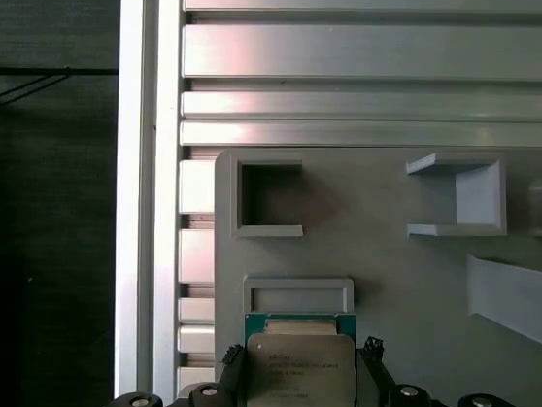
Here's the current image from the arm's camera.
Give an estimate of the distance between the cpu at pixel column 300, row 387 and point column 531, row 259. Measure in cm. Reply in plain English. -> The cpu at pixel column 300, row 387 and point column 531, row 259 sit about 15.2 cm from each other.
How far does the small raised stop at pixel column 298, row 295 lie from the point of view of this shot (cm)? Reply in plain English. -> The depth at the small raised stop at pixel column 298, row 295 is 20.3 cm.
Depth to the cpu at pixel column 300, row 387, please. Measure in cm. Reply in plain English. -> The depth at the cpu at pixel column 300, row 387 is 15.0 cm.
At what distance from the camera does point column 531, row 259 appear (cm)? Reply in plain English. -> Along the camera's viewing axis, point column 531, row 259 is 21.0 cm out.
Of point column 144, row 129 and point column 55, row 66, which one is farther from the camera? Reply in plain English. -> Looking at point column 55, row 66 and point column 144, row 129, the one further back is point column 55, row 66.
Give the depth of point column 24, row 196 relative to the camera. Measure in cm. Reply in plain English. -> The z-distance from the camera to point column 24, row 196 is 108.3 cm.
What depth does the camera see point column 200, row 275 at (cm)? Reply in plain English. -> From the viewpoint of this photo, point column 200, row 275 is 22.1 cm away.
